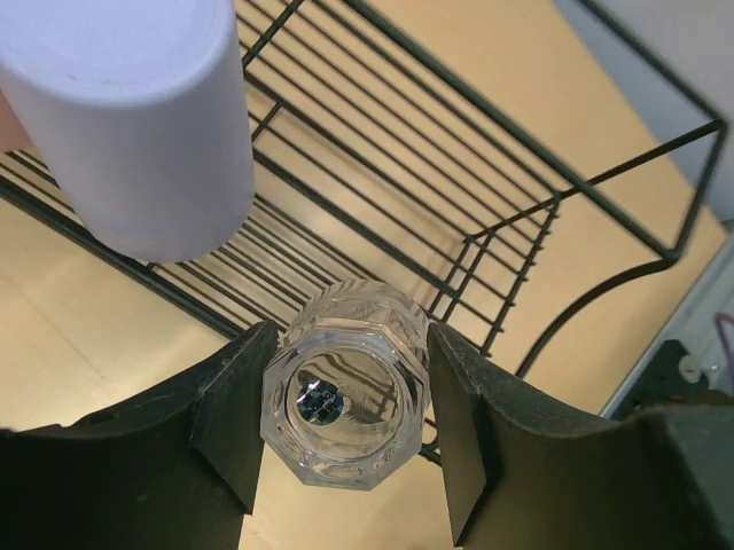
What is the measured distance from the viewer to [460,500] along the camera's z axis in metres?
0.100

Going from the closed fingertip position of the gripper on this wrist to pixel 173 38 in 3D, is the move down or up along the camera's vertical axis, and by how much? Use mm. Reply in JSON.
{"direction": "up", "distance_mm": 76}

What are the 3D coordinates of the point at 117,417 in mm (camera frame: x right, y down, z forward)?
(-42, 22, 73)

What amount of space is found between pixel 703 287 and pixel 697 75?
235 millimetres

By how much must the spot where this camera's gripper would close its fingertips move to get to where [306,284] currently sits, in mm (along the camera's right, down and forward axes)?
(-48, -13, 231)

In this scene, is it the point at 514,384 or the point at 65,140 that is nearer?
the point at 514,384

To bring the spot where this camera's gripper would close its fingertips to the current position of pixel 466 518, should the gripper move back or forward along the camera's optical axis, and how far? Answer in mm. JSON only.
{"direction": "back", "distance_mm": 56}

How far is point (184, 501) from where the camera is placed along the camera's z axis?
76 mm

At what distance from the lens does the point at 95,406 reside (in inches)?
12.66

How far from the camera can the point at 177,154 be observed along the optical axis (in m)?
0.133

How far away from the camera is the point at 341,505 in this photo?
0.364 metres

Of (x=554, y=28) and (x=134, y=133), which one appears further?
(x=554, y=28)

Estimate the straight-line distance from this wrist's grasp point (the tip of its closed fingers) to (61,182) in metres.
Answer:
0.117

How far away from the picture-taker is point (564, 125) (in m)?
0.490

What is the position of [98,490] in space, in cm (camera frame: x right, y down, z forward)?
(-3.3, 2.6, 5.5)

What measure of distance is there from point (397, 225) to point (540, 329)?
179 millimetres

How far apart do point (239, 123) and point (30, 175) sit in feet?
0.884

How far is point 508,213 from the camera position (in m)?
0.450

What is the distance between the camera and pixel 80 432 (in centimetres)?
6.2

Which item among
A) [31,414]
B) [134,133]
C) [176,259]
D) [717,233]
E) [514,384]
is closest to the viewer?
[514,384]

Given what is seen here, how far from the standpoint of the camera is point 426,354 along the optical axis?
0.147 metres

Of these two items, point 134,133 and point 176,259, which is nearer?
point 134,133

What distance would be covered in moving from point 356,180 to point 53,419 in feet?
0.976

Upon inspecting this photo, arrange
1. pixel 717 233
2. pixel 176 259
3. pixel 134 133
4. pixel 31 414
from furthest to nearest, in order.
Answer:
pixel 717 233, pixel 31 414, pixel 176 259, pixel 134 133

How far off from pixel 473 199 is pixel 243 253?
22.4 cm

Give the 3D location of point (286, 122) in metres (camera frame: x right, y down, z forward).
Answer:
(-0.074, -0.140, 0.392)

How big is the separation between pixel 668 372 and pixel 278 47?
1.680 feet
